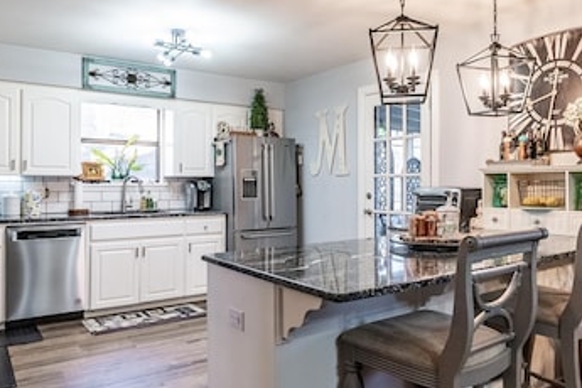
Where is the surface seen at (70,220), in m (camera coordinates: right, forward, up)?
(-1.94, 4.59, -0.23)

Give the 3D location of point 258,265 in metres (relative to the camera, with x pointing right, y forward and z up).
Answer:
(-0.12, 1.96, -0.27)

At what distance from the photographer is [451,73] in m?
4.09

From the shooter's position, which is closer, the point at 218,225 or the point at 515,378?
the point at 515,378

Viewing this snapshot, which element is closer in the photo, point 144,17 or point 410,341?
point 410,341

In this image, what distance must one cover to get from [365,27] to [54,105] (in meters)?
2.89

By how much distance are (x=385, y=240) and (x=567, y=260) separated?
858 millimetres

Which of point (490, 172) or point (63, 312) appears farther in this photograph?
point (63, 312)

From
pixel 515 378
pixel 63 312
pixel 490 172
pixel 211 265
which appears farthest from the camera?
pixel 63 312

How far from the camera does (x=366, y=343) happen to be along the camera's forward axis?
183cm

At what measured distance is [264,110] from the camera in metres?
5.73

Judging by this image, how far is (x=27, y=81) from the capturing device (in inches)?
182

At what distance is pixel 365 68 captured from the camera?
4881 mm

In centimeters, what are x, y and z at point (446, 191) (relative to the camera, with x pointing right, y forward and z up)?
(106, 341, 2)

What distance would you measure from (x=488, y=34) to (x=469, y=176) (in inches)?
42.9

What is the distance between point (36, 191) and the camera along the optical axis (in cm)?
489

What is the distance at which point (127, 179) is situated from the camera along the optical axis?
527 centimetres

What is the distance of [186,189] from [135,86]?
3.97 feet

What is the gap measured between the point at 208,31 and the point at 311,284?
2933 millimetres

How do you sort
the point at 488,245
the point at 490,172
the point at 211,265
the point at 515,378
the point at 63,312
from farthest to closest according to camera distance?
1. the point at 63,312
2. the point at 490,172
3. the point at 211,265
4. the point at 515,378
5. the point at 488,245

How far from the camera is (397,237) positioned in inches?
101

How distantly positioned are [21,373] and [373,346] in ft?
8.61

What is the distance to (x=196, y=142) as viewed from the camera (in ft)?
18.0
